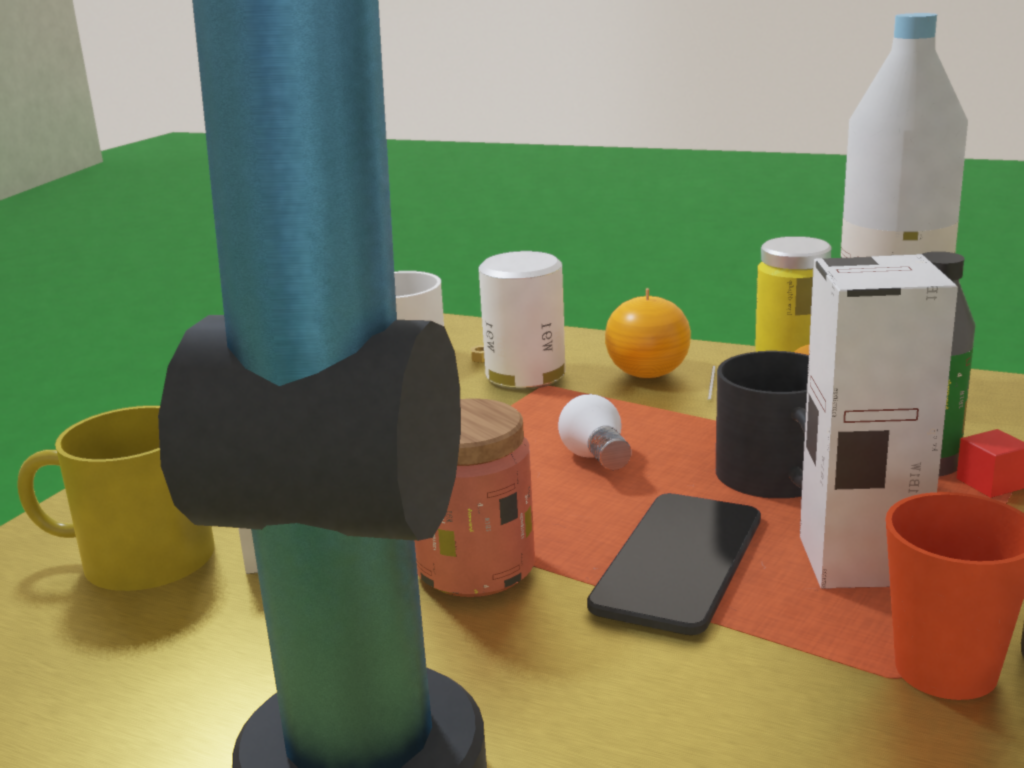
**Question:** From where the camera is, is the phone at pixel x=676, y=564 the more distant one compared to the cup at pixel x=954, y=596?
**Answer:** yes

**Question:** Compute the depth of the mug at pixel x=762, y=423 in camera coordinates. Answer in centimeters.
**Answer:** 79.1cm

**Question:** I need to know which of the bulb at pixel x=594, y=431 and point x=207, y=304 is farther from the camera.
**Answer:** point x=207, y=304

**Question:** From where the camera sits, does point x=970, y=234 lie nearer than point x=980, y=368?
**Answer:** no

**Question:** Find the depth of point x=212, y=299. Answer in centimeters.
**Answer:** 357.0cm

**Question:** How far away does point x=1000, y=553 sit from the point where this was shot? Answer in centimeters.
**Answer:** 60.9cm

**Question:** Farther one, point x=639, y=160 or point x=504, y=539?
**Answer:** point x=639, y=160

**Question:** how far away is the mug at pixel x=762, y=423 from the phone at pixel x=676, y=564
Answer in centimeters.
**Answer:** 13.3cm

